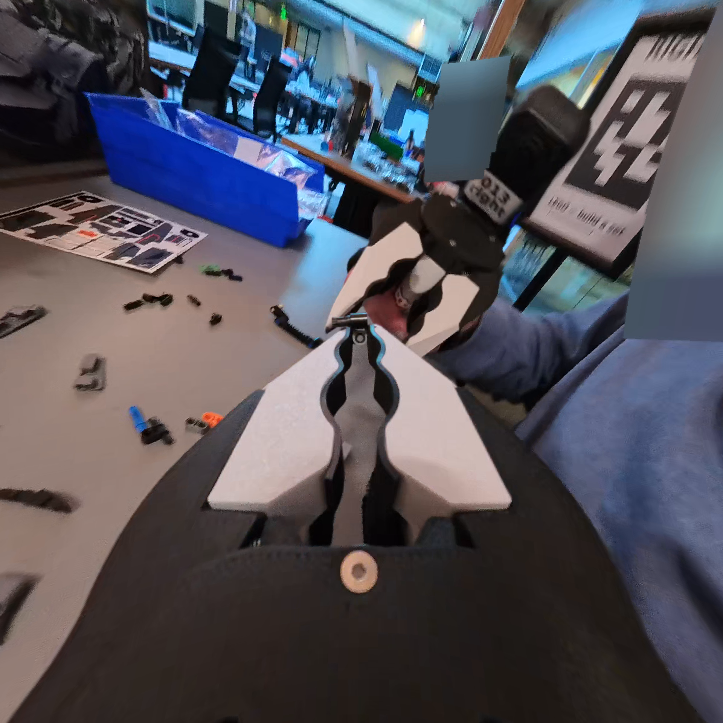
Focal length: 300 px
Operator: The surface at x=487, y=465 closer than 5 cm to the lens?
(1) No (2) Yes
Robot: (1) No
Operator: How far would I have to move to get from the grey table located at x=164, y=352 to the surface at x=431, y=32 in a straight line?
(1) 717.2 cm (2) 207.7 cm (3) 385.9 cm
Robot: (1) 717.2 cm
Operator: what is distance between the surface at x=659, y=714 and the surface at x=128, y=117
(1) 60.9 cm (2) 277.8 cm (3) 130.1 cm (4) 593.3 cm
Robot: (1) 60.9 cm
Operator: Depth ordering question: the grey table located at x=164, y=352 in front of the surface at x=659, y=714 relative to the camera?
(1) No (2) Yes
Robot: (1) No
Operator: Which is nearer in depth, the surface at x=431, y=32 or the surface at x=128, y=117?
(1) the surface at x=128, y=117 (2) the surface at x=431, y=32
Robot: (1) the surface at x=128, y=117
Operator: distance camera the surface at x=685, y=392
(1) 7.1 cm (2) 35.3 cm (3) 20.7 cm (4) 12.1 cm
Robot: (3) 20.7 cm
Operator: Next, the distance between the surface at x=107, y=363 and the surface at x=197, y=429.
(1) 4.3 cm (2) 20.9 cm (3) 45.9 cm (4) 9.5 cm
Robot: (4) 9.5 cm
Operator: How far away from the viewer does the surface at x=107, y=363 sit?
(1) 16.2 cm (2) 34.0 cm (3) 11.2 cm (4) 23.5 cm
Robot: (4) 23.5 cm
